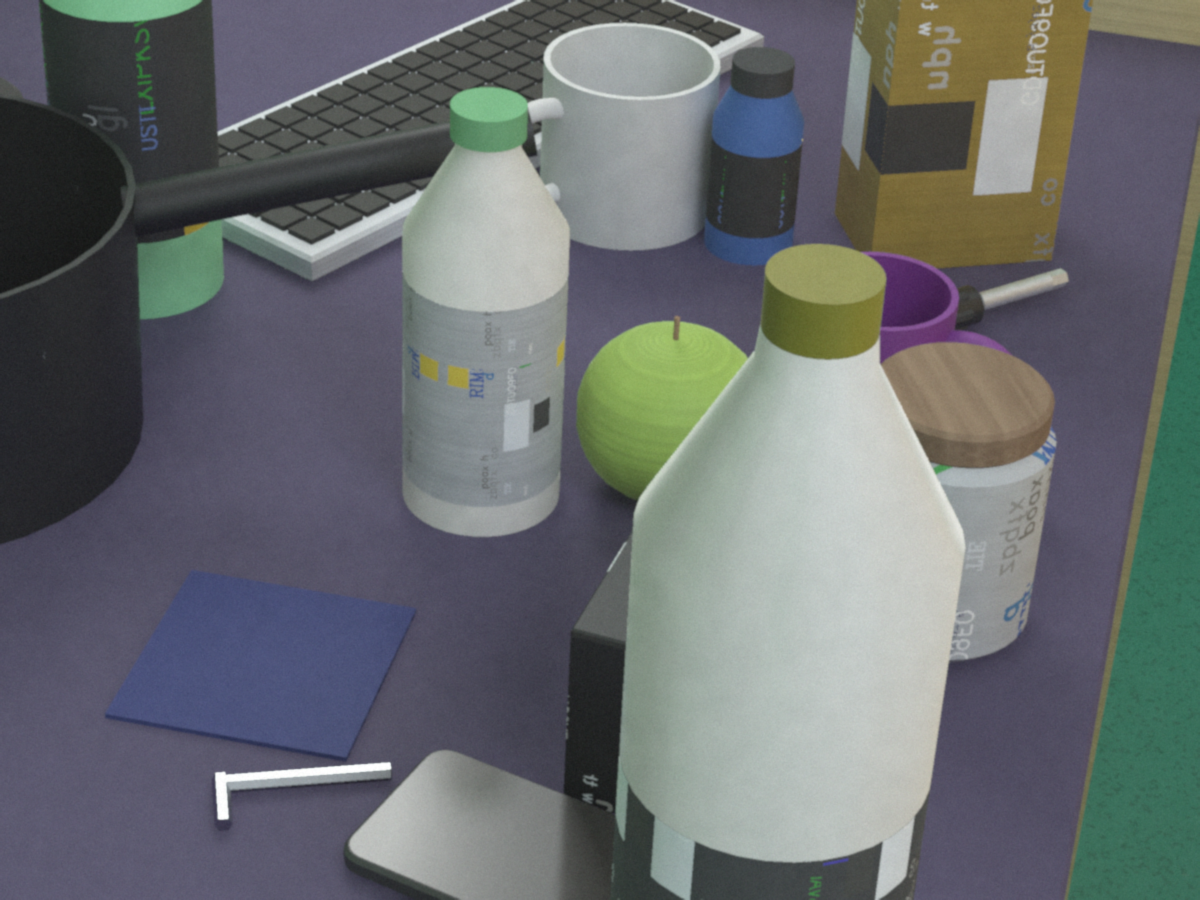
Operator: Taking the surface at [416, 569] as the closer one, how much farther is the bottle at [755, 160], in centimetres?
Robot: 18.8 cm
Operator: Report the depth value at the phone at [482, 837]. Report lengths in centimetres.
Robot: 91.7 cm
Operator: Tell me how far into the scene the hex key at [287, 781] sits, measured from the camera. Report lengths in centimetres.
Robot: 94.3 cm
